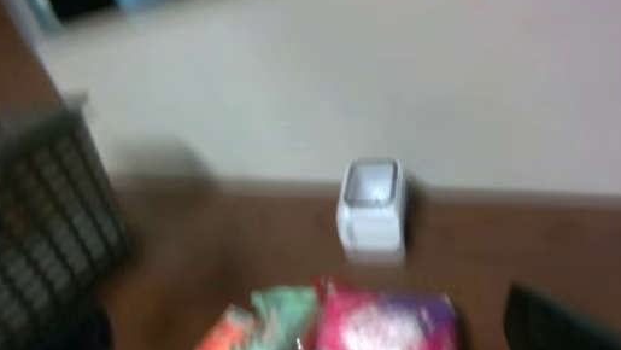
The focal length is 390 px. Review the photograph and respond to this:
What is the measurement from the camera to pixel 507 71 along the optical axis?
51.3 centimetres

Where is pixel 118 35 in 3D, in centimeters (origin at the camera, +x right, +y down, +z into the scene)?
(-37.5, -27.2, 75.2)

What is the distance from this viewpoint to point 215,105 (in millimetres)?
747

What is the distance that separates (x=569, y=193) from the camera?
563 millimetres

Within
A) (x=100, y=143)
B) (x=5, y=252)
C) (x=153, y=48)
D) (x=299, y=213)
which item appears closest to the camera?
(x=5, y=252)

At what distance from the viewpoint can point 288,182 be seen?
0.777 m

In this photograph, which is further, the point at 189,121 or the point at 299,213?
the point at 189,121

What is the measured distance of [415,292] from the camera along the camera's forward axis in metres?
0.480

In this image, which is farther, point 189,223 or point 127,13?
point 127,13

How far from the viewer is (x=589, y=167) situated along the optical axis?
1.758 feet

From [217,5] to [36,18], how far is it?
624mm

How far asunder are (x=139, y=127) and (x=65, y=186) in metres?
0.324

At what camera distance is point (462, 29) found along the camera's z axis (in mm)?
506

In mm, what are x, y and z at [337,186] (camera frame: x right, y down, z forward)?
(48, 21, 727)

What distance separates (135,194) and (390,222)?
2.129 feet

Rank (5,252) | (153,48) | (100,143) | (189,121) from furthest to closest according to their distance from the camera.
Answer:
(100,143)
(189,121)
(153,48)
(5,252)

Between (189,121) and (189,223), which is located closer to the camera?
(189,223)

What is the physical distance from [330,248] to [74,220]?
1.319ft

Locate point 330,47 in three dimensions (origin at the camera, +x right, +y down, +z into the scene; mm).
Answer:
(30, -191, 591)

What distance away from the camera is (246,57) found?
0.660 meters

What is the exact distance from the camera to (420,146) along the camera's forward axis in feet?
2.032

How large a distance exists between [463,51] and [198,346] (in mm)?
512

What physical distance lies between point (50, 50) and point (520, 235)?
0.995 m
